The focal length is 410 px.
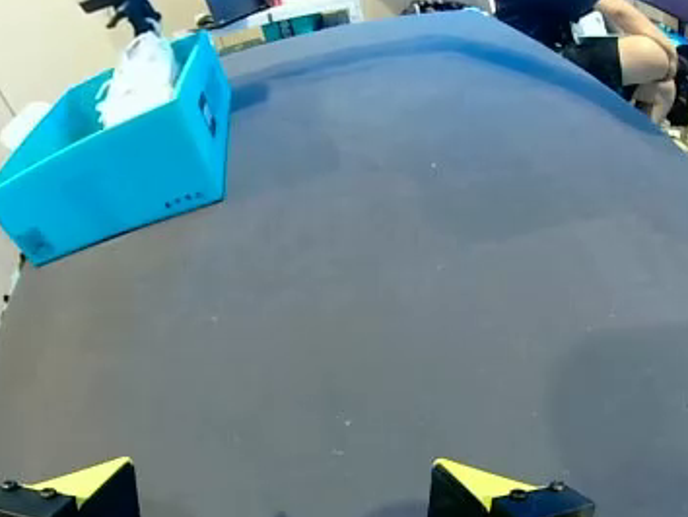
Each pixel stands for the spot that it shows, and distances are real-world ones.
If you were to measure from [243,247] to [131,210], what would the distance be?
0.545 ft

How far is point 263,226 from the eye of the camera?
0.42m

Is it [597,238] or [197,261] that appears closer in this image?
[597,238]

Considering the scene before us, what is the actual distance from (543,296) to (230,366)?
262 mm

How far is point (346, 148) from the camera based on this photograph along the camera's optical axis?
19.74 inches

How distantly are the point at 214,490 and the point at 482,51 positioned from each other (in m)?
0.81

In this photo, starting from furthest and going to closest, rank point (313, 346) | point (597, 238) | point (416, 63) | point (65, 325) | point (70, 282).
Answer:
point (416, 63) → point (70, 282) → point (65, 325) → point (597, 238) → point (313, 346)

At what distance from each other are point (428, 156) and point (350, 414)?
12.39 inches

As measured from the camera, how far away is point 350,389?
0.28 metres

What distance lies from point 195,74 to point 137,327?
0.33 m

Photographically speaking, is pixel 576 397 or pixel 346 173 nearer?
pixel 576 397

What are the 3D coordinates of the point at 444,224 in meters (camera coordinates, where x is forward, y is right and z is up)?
(0.384, 0.095, 0.033)

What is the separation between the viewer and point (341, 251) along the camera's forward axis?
1.245 ft

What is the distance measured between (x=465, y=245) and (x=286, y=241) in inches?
6.69

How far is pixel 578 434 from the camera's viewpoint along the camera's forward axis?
230mm

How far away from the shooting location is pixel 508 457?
0.23 metres

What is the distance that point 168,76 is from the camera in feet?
1.60

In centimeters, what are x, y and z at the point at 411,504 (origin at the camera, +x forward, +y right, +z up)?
(22.0, 4.6, -14.9)

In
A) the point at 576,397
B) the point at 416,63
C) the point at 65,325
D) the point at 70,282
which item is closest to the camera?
the point at 576,397

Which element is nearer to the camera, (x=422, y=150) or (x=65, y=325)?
(x=65, y=325)

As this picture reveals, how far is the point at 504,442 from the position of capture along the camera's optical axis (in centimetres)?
23.8

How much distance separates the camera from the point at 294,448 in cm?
25.7

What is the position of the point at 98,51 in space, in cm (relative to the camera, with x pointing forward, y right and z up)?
(208.8, -151.7, 142.3)
